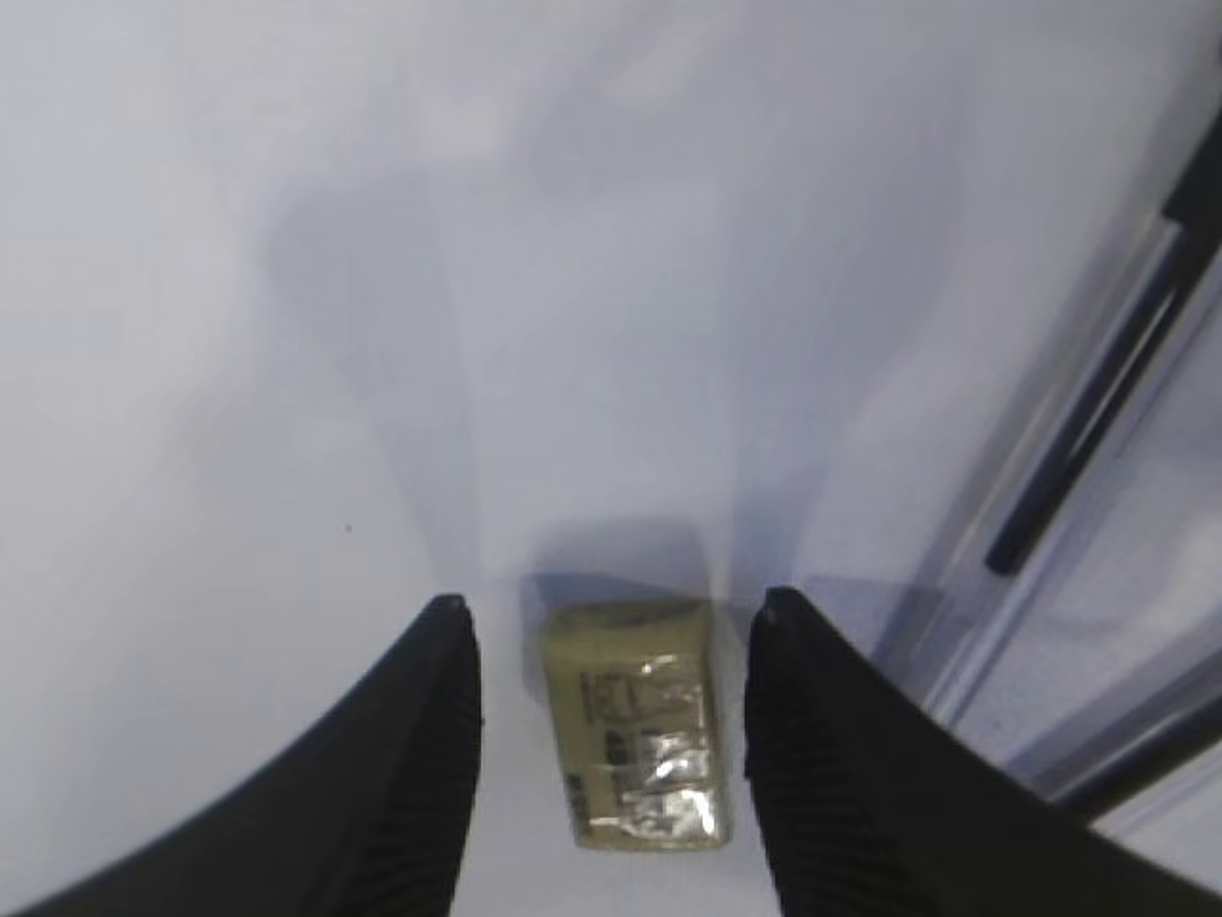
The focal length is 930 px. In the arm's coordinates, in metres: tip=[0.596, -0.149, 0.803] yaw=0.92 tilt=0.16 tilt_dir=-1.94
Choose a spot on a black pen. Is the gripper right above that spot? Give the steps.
Black pen: pixel (1098, 409)
Spot straight below the gripper: (610, 597)
Offset right in the picture ≈ 0.057 m
Offset up in the picture ≈ 0.029 m
Picture right, in the arm's axes = (cos(yaw), sin(yaw)) = (cos(0.92), sin(0.92)) = (0.606, 0.796)
Picture up, in the arm's axes = (-sin(yaw), cos(yaw)) = (-0.796, 0.606)
Move = offset right * picture right + offset up * picture up = 0.057 * (0.606, 0.796) + 0.029 * (-0.796, 0.606) = (0.011, 0.063) m
Target = tip + move = (0.596, -0.149) + (0.011, 0.063) = (0.607, -0.086) m
Distance to move = sqrt(0.011^2 + 0.063^2) = 0.064 m
Lined up (within 0.02 m)? 0.064 >= 0.02, so no
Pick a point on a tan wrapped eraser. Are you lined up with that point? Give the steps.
Tan wrapped eraser: pixel (638, 721)
Spot straight below the gripper: (610, 597)
Offset right in the picture ≈ 0.005 m
Offset up in the picture ≈ -0.013 m
Picture right, in the arm's axes = (cos(yaw), sin(yaw)) = (cos(0.92), sin(0.92)) = (0.606, 0.796)
Picture up, in the arm's axes = (-sin(yaw), cos(yaw)) = (-0.796, 0.606)
Move = offset right * picture right + offset up * picture up = 0.005 * (0.606, 0.796) + (-0.013) * (-0.796, 0.606) = (0.013, -0.004) m
Target = tip + move = (0.596, -0.149) + (0.013, -0.004) = (0.609, -0.153) m
Distance to move = sqrt(0.013^2 + (-0.004)^2) = 0.014 m
Lined up (within 0.02 m)? 0.014 < 0.02, so yes
